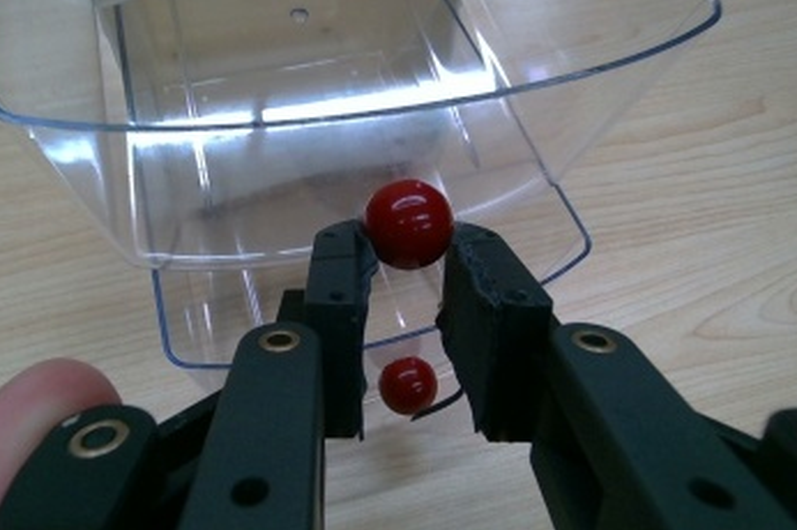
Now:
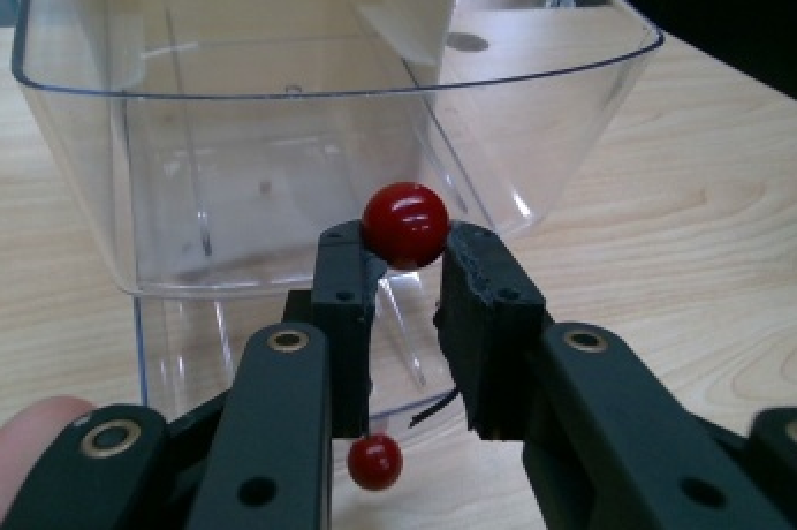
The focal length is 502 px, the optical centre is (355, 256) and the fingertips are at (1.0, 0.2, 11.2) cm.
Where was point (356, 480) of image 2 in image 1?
[389, 404]
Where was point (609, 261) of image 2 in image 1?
[652, 178]
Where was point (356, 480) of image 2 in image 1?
[389, 404]
